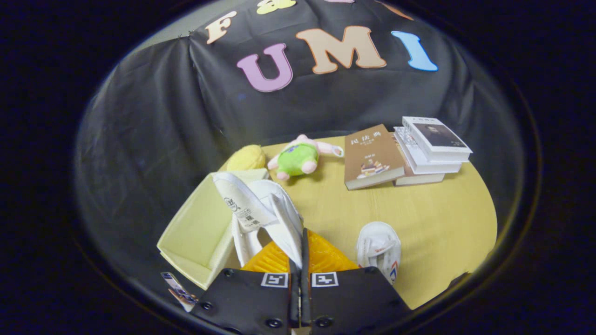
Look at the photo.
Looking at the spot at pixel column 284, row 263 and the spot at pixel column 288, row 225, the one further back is the spot at pixel column 288, row 225.
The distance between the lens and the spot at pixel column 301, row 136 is 25in.
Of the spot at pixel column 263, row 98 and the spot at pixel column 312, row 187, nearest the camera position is the spot at pixel column 312, row 187.
